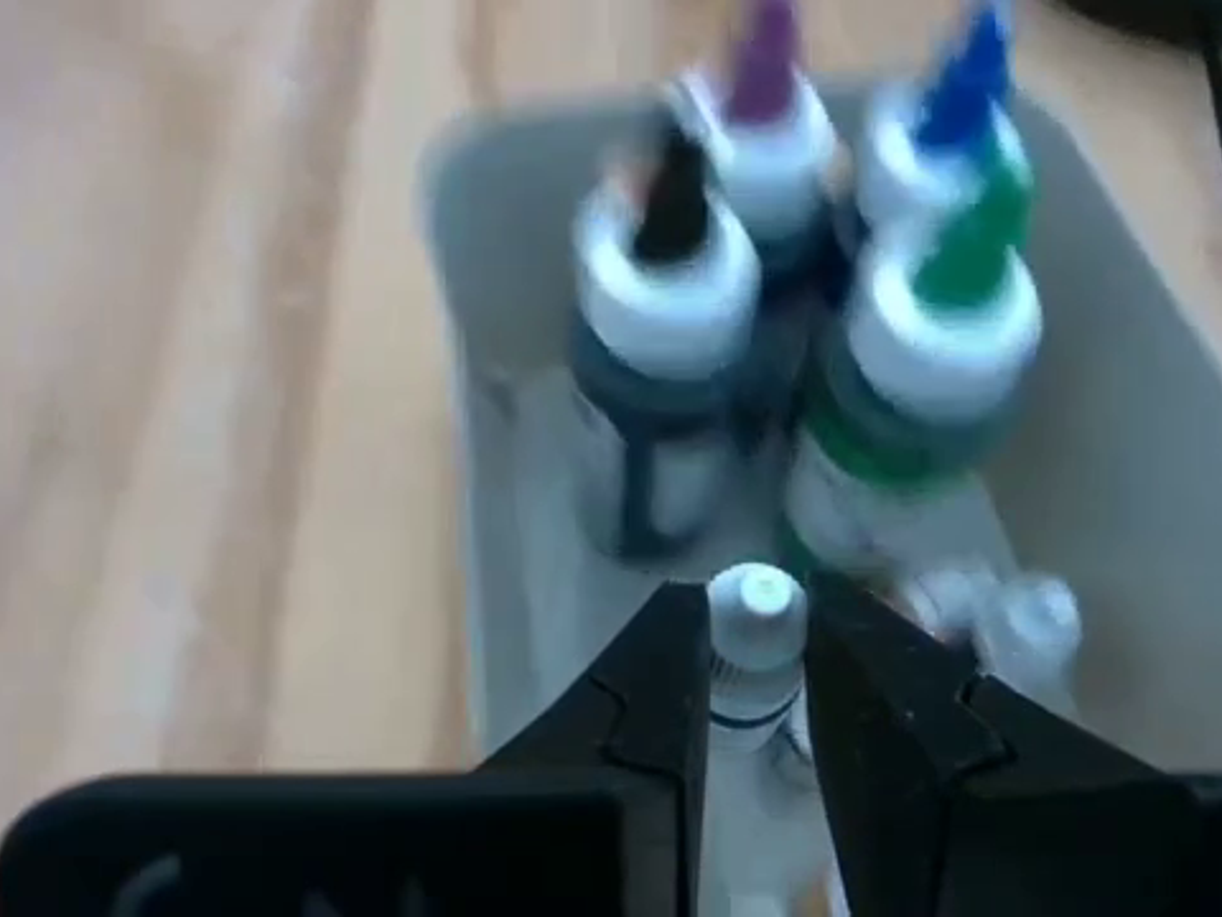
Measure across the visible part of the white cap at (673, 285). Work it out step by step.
Actual size ≈ 2.9 cm
Opposite edges: (578, 276), (756, 293)
Apparent size = √((756 - 578)² + (293 - 276)²) = 179 px
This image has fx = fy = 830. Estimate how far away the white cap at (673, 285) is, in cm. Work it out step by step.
Distance from the camera = focal length × actual size / apparent size = 830 × 2.9 / 179 = 13.4 cm
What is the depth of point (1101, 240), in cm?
16.6
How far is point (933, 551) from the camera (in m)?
0.21
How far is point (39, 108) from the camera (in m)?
0.29
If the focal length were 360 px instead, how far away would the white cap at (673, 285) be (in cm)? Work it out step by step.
Distance from the camera = focal length × actual size / apparent size = 360 × 2.9 / 179 = 5.8 cm
